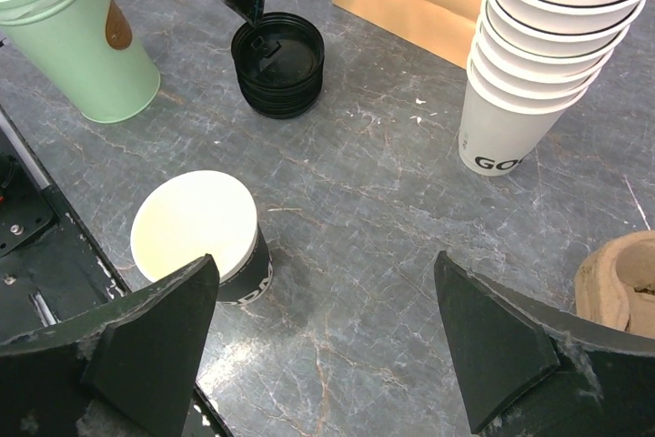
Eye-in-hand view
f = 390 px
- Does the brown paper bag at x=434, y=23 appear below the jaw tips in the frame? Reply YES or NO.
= NO.
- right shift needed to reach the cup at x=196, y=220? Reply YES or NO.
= NO.
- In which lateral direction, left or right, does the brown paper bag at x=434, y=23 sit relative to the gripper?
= right
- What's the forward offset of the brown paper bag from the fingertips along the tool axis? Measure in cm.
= 35.5
